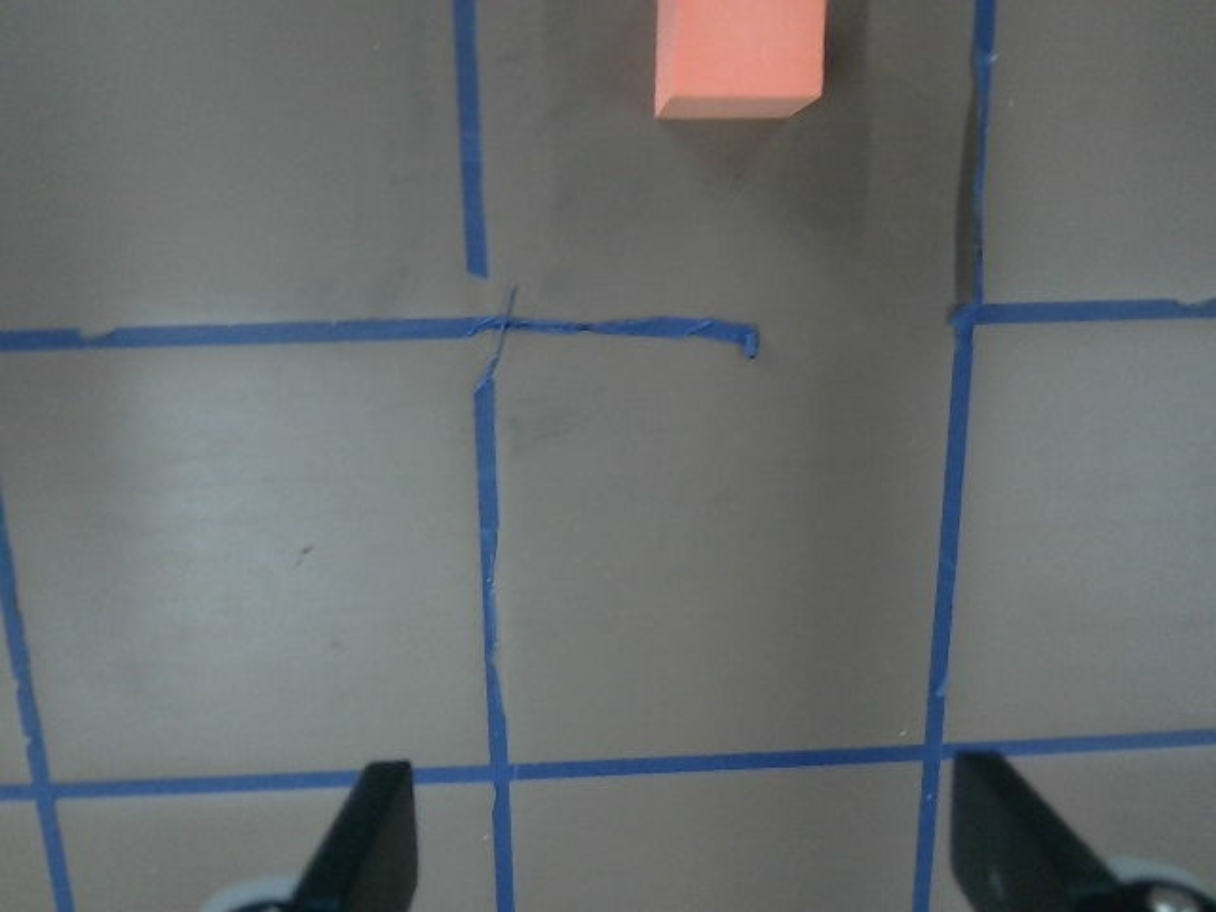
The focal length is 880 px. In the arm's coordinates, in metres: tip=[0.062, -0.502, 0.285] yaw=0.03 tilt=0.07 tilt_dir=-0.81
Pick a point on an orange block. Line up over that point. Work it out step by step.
Orange block: pixel (741, 50)
Going straight down, the gripper lands at: (613, 483)
Gap right in the image: about 0.053 m
Gap up in the image: about 0.188 m
Image right, in the arm's axes = (cos(yaw), sin(yaw)) = (cos(0.03), sin(0.03)) = (1.000, 0.030)
Image up, in the arm's axes = (-sin(yaw), cos(yaw)) = (-0.030, 1.000)
Move = gap right * image right + gap up * image up = 0.053 * (1.000, 0.030) + 0.188 * (-0.030, 1.000) = (0.047, 0.190) m
Goal = tip + move = (0.062, -0.502) + (0.047, 0.190) = (0.109, -0.312) m
Length of the move = sqrt(0.047^2 + 0.190^2) = 0.196 m
Lined up before moving (within 0.02 m)? 0.196 >= 0.02, so no
